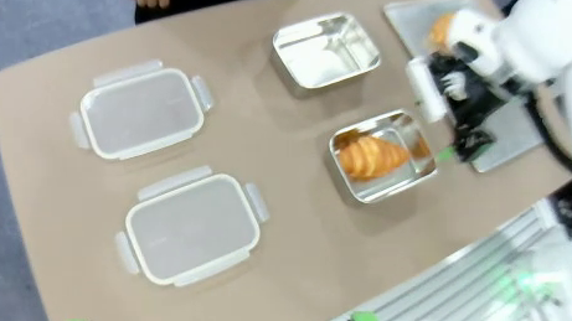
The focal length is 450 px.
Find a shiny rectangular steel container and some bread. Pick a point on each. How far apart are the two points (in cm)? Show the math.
Shiny rectangular steel container: at (324, 51), depth ≈ 81.0 cm
Bread: at (367, 159), depth ≈ 70.9 cm
Offset in the image plane ≈ 22.2 cm
Depth offset = 81.0 − 70.9 = 10.1 cm
Distance = √(offset in the image plane² + depth offset²) = √(22.2² + 10.1²) = 24.4 cm
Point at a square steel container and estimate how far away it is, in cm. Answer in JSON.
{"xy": [396, 128], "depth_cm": 76.4}
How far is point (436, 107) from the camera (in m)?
0.474
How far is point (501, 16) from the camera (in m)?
0.944
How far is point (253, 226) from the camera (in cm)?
69.3
